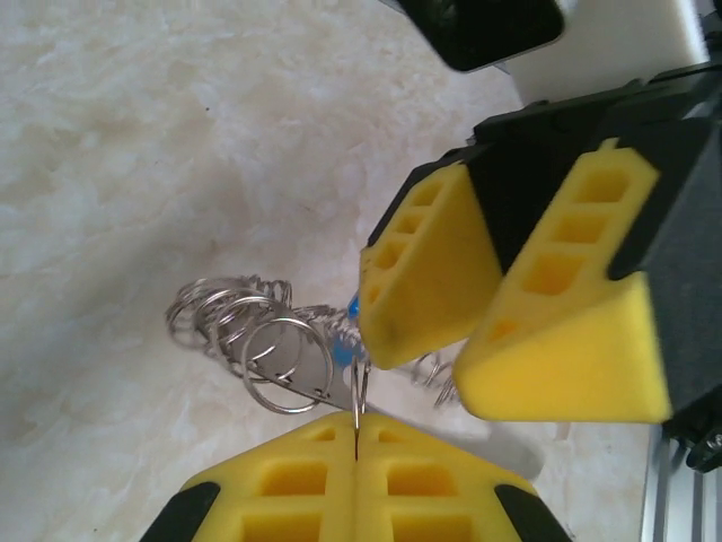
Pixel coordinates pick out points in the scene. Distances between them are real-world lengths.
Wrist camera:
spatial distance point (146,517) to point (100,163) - 10 inches.
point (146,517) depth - 9 inches.
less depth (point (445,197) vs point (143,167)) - Point (445,197).
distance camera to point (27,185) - 12 inches.
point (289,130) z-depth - 15 inches.
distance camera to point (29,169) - 12 inches.
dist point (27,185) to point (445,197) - 12 inches.
